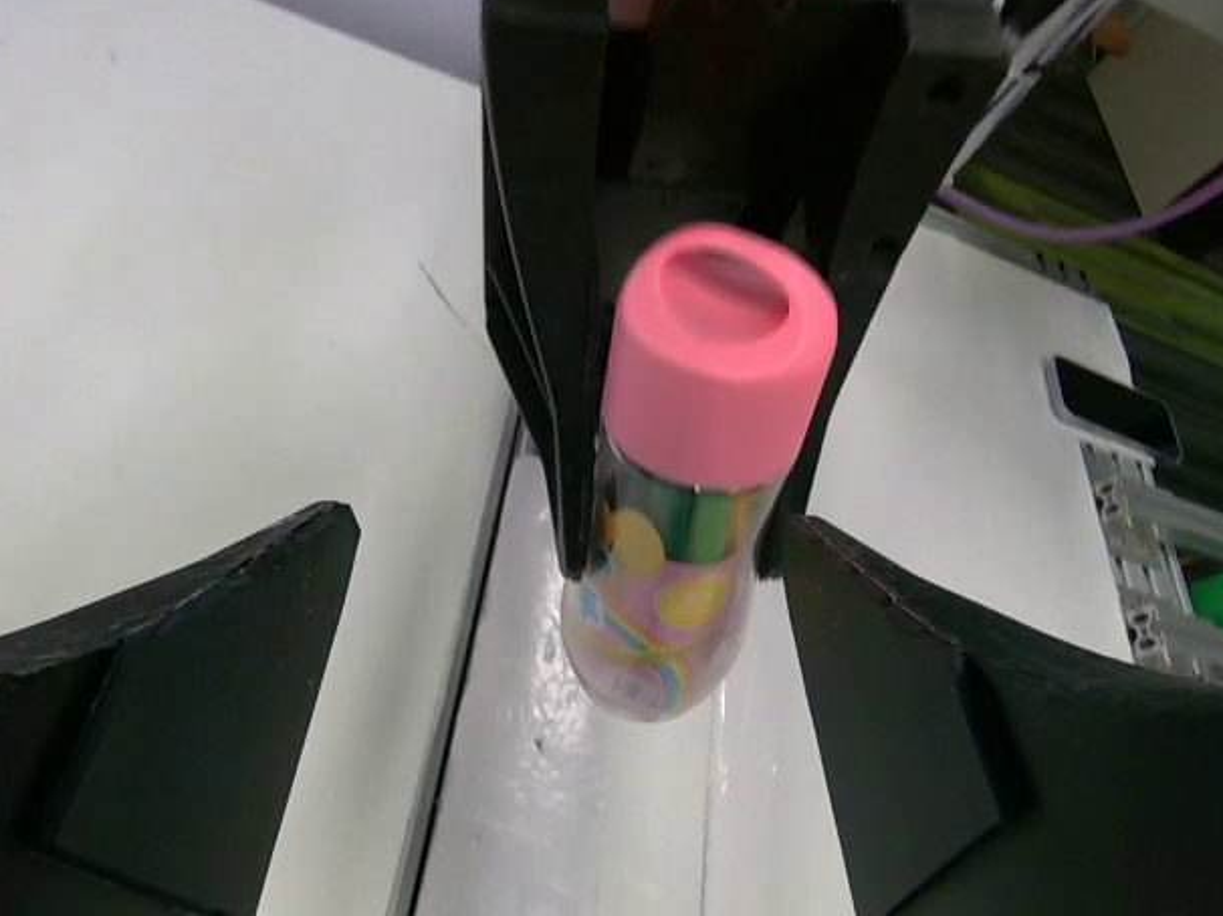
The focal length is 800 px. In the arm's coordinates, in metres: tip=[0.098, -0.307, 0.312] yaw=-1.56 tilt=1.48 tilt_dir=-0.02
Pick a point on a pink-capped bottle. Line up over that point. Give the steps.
Pink-capped bottle: at (723, 346)
Going straight down, the gripper lands at: (376, 796)
Offset right in the picture ~ 0.018 m
Offset up in the picture ~ 0.023 m
Picture right, in the arm's axes = (cos(yaw), sin(yaw)) = (cos(-1.56), sin(-1.56)) = (0.011, -1.000)
Picture up, in the arm's axes = (-sin(yaw), cos(yaw)) = (1.000, 0.011)
Move = offset right * picture right + offset up * picture up = 0.018 * (0.011, -1.000) + 0.023 * (1.000, 0.011) = (0.023, -0.018) m
Goal = tip + move = (0.098, -0.307) + (0.023, -0.018) = (0.121, -0.325) m
Length of the move = sqrt(0.023**2 + (-0.018)**2) = 0.029 m
Lined up before moving (within 0.02 m)? 0.029 >= 0.02, so no
